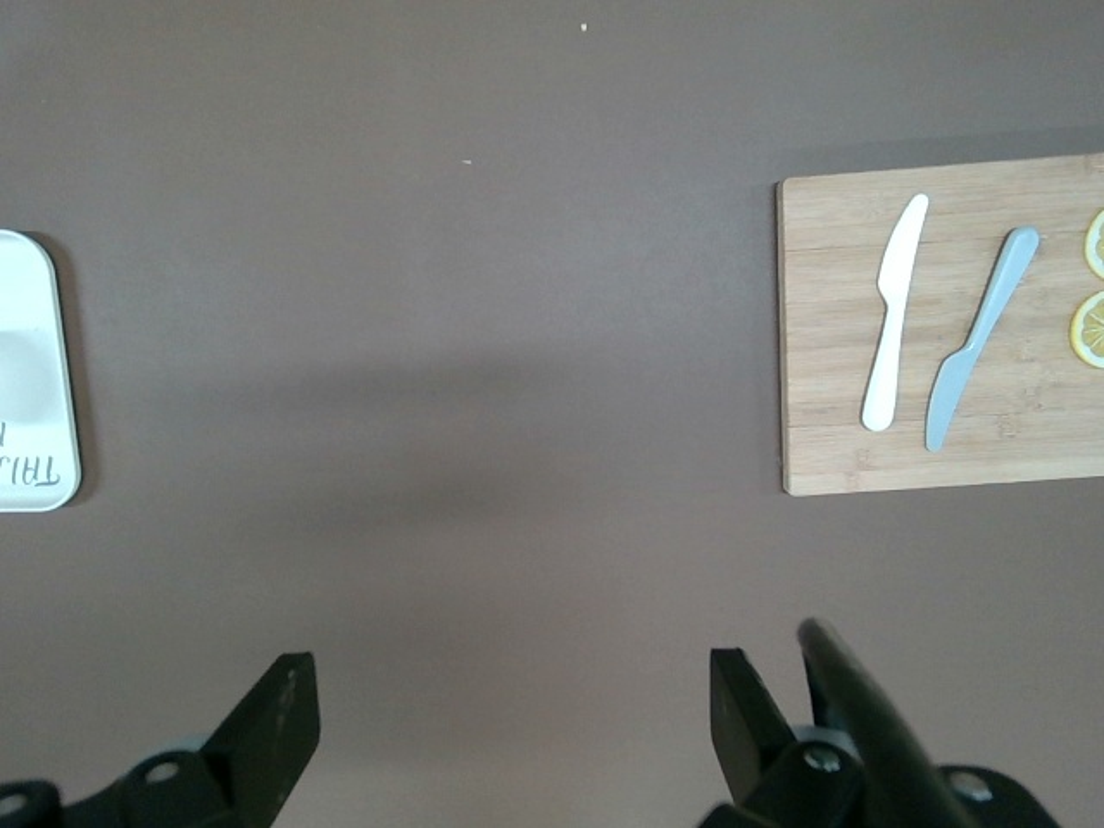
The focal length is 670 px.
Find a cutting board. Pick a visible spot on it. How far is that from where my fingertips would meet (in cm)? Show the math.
Where the fingertips would meet: pixel (512, 659), depth ≈ 16.4 cm
Cutting board: pixel (1028, 421), depth ≈ 51.1 cm
Ahead = object depth − fingertip depth = 51.1 − 16.4 = 34.7 cm
Right of the fingertips ≈ 37.6 cm
Down from the fingertips ≈ -5.6 cm
Total distance = √(ahead² + right² + down²) = √(34.7² + 37.6² + (-5.6)²) = 51.5 cm
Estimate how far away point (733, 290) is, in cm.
50.6
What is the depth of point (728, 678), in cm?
13.2
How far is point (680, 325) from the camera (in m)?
0.511
